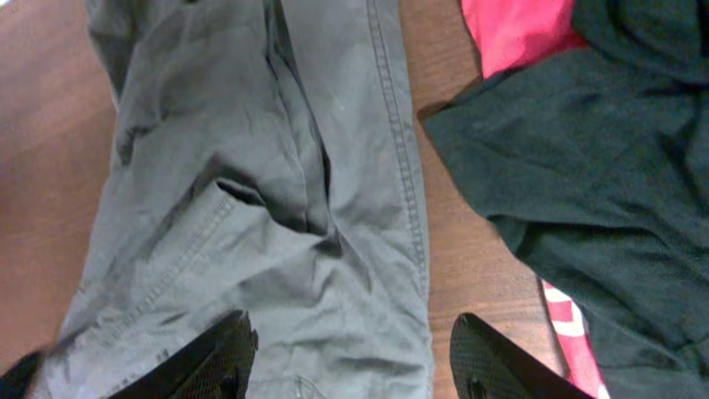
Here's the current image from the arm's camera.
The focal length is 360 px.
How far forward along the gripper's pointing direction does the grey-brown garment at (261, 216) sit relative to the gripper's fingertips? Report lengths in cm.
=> 15.7cm
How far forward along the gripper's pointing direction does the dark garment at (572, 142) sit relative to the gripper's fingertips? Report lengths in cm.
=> 13.6cm
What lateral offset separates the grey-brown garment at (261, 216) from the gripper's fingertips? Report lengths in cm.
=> left by 6.5cm
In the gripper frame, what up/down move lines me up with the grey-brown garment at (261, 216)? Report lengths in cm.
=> down by 4.8cm
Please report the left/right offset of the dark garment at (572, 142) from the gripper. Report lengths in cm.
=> right by 13.1cm
